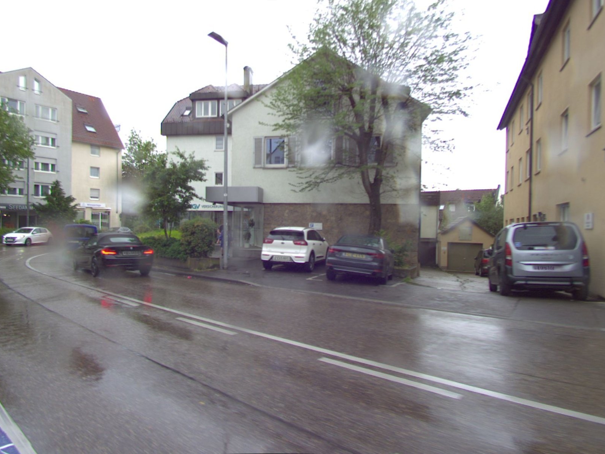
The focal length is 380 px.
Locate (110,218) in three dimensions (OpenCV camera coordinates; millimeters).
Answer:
(-24687, -1098, 46862)

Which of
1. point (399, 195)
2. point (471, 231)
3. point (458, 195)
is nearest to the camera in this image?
point (399, 195)

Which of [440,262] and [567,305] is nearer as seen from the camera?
[567,305]

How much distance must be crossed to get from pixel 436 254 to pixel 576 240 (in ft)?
76.8

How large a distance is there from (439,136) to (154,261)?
10819mm

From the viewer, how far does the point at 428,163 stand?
15645mm

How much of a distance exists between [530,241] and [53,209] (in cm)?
3965

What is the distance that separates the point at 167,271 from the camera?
13.4m

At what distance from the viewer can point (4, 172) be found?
29014 mm

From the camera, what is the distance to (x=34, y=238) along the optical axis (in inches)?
1136

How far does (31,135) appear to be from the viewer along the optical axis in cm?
3726

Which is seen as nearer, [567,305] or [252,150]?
[567,305]

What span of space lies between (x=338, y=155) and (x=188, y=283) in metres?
8.57

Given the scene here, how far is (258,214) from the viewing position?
18.8 metres

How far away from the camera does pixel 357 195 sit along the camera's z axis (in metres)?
17.1

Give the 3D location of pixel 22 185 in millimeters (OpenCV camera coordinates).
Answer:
(-28729, -4172, 36707)

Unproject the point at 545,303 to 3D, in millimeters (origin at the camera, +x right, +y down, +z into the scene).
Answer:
(5627, 1739, 9242)

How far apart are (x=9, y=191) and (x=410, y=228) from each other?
129ft

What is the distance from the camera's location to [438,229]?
3213 centimetres

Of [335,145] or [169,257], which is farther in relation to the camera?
[335,145]

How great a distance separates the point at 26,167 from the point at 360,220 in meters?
37.1

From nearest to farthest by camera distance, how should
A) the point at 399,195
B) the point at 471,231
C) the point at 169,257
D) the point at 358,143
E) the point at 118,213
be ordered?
1. the point at 169,257
2. the point at 358,143
3. the point at 399,195
4. the point at 471,231
5. the point at 118,213

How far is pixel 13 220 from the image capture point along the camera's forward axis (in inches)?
1509
